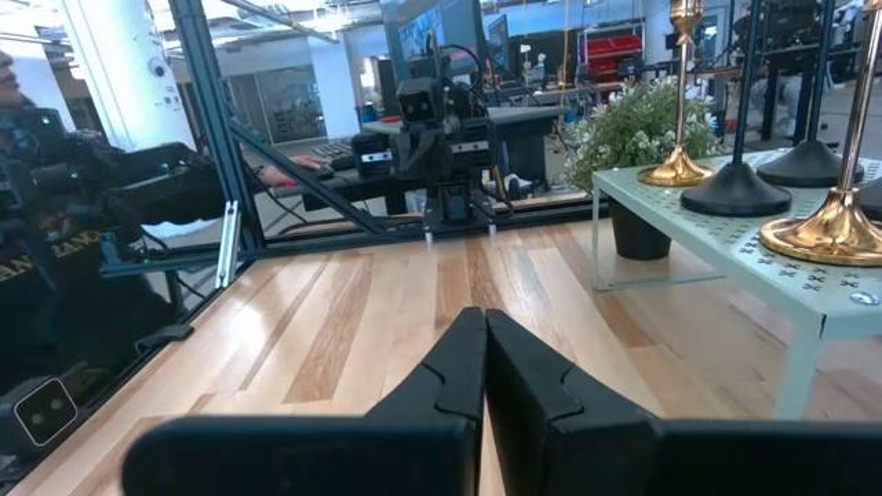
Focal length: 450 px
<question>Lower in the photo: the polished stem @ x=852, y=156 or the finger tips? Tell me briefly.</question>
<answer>In the photo, the finger tips appear lower than the polished stem @ x=852, y=156.</answer>
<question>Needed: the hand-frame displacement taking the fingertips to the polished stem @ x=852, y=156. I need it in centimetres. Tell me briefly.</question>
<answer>20.0 centimeters right, 2.0 centimeters up and 13.5 centimeters forward, relative to the hand.</answer>
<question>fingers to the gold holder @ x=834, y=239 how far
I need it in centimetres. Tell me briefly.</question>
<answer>22.3 centimeters, roughly.</answer>
